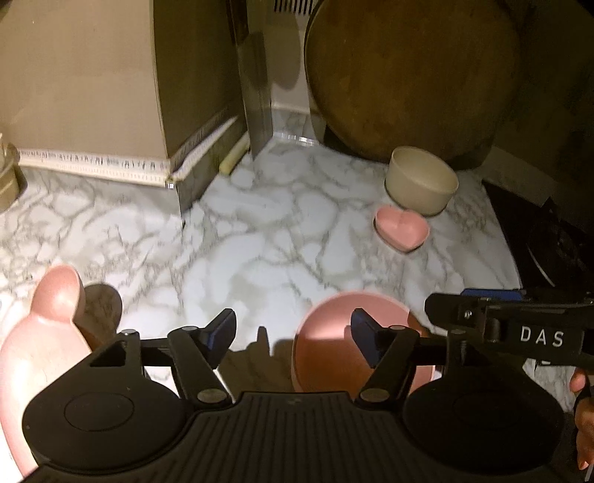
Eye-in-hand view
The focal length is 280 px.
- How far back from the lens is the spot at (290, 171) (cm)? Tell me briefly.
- The z-distance from the camera to the spot at (290, 171) is 40.4 centimetres.
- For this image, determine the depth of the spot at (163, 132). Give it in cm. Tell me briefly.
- Seen from the camera, the spot at (163, 132) lies at a depth of 24.7 centimetres.
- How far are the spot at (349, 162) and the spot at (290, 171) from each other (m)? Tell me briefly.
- The distance separating the spot at (349, 162) and the spot at (290, 171) is roughly 0.106 metres.
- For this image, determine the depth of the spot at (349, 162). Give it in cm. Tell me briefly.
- In camera coordinates, the spot at (349, 162) has a depth of 44.0 centimetres.
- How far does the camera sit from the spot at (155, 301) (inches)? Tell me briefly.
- Looking through the camera, the spot at (155, 301) is about 9.8 inches away.
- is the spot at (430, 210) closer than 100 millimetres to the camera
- No.
